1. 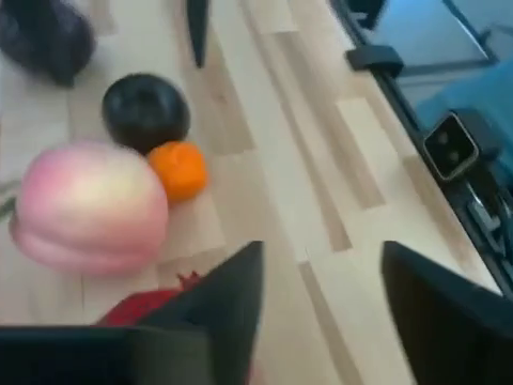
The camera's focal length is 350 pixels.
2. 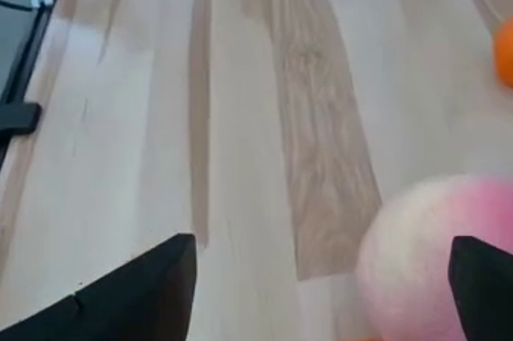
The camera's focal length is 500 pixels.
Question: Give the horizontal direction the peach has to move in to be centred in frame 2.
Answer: left

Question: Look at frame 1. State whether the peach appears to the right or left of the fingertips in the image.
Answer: left

